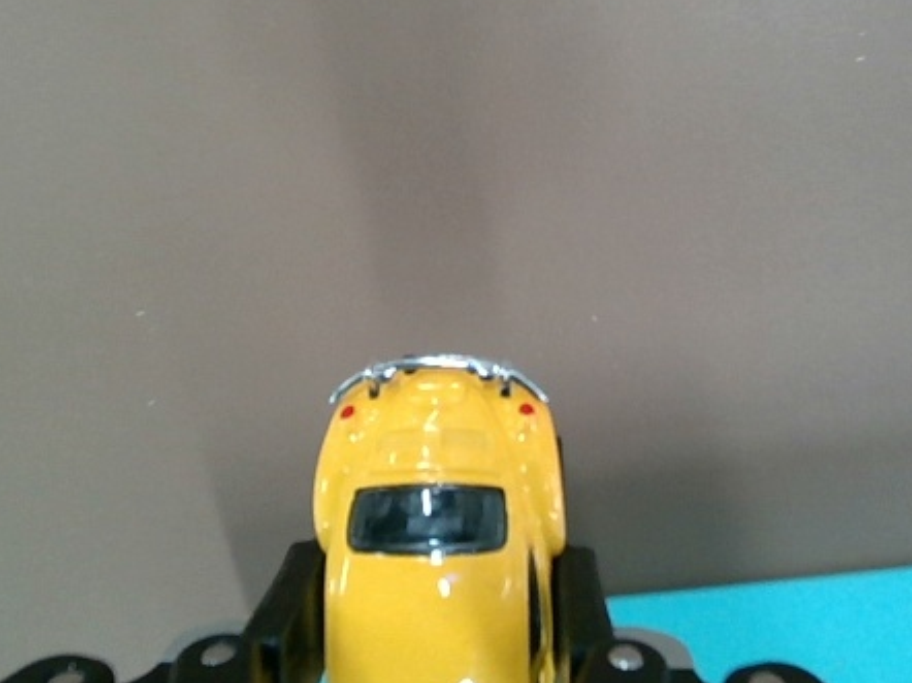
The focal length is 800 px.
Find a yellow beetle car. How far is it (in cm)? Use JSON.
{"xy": [438, 508], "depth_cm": 13.6}
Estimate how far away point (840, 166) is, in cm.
27.9
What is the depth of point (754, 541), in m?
0.311
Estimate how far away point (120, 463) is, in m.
0.375
